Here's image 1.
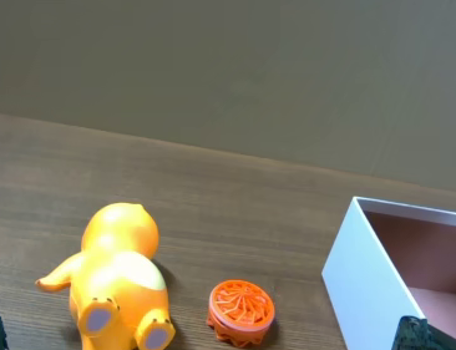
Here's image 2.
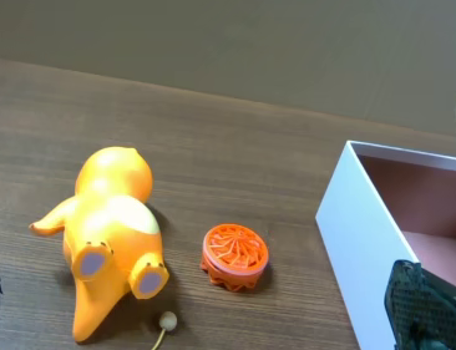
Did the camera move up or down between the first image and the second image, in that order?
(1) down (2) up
(1) down

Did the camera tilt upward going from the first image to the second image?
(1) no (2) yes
(1) no

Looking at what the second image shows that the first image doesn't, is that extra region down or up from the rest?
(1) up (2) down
(2) down

